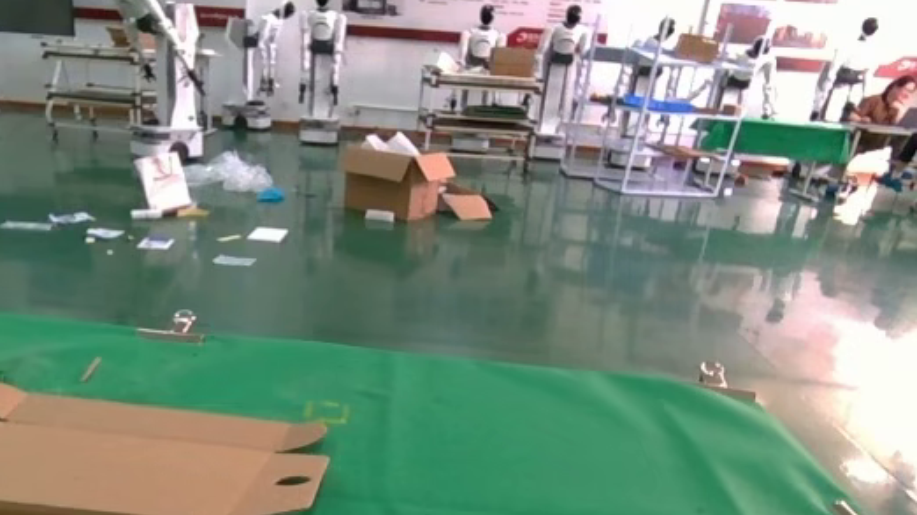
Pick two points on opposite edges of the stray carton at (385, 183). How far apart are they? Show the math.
Actual size ≈ 57.8 cm
Edges: (344, 180), (439, 188)
Apparent size = √((439 − 344)² + (188 − 180)²) = 95 px
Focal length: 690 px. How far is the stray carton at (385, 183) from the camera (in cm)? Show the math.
Depth = focal length × actual size / apparent size = 690 × 57.8 / 95 = 419.8 cm
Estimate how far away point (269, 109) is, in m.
5.97
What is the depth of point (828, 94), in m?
4.97
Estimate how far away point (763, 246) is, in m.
4.19
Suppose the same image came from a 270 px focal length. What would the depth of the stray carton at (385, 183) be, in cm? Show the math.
Depth = focal length × actual size / apparent size = 270 × 57.8 / 95 = 164.3 cm
